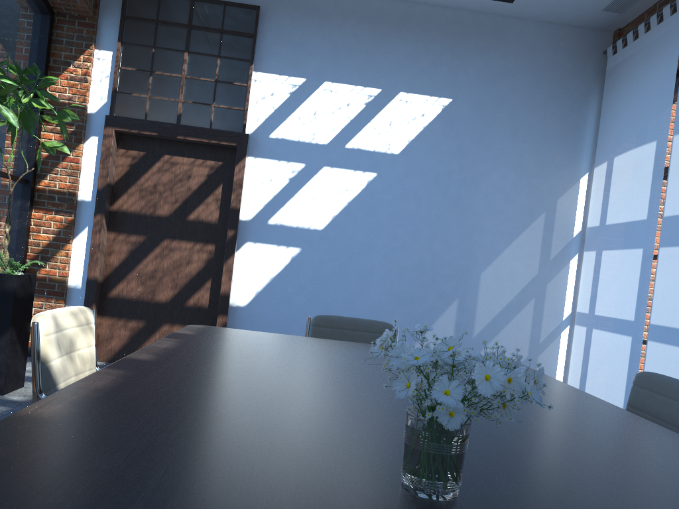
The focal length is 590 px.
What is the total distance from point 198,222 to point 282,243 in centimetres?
87

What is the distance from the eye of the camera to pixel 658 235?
573 cm

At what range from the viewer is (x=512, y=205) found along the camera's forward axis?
239 inches

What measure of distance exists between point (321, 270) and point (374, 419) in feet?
14.5

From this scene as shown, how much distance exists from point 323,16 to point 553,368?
14.1 ft

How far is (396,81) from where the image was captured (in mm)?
5979

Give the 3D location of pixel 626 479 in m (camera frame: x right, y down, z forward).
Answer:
(0.63, 0.45, 1.30)

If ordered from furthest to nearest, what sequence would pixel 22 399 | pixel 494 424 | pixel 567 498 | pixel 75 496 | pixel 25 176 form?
pixel 25 176
pixel 22 399
pixel 494 424
pixel 567 498
pixel 75 496

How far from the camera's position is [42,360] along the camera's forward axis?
6.59 ft

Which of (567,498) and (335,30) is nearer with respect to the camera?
(567,498)

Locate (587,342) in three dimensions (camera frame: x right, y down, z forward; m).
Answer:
(2.42, 0.63, 5.72)

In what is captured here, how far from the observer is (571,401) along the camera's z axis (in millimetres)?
2190

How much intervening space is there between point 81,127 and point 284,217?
7.04 ft

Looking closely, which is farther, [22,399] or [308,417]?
[22,399]

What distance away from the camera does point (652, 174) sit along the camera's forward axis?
16.3 ft

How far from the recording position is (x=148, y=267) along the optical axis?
19.4 ft

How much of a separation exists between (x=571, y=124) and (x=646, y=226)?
163cm

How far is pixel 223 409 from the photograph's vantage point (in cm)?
148

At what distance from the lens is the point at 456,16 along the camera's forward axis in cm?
601

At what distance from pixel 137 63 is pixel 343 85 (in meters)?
2.04

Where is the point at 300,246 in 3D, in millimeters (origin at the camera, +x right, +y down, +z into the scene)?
(-393, -322, 5955)

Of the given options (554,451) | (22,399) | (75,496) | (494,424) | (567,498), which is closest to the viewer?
(75,496)

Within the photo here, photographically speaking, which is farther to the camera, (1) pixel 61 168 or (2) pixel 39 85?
(1) pixel 61 168
